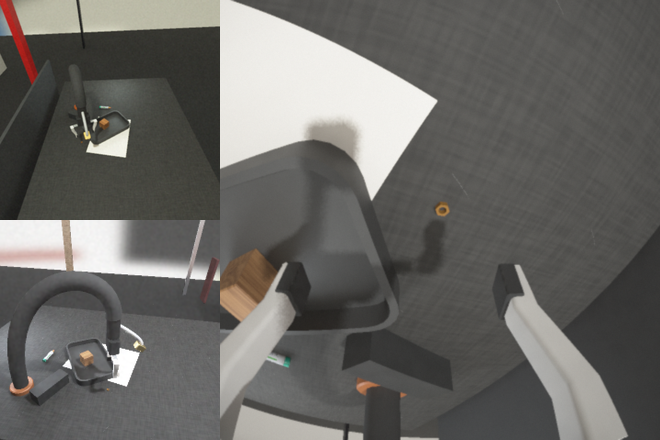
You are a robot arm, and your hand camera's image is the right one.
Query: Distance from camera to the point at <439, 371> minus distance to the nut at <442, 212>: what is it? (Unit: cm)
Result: 12.2
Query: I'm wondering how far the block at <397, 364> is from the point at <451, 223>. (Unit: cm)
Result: 18.4
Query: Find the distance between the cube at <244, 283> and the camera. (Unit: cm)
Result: 19.0
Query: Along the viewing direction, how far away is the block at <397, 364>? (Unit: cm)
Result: 28.8
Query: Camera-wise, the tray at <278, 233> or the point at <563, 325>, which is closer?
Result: tray at <278, 233>
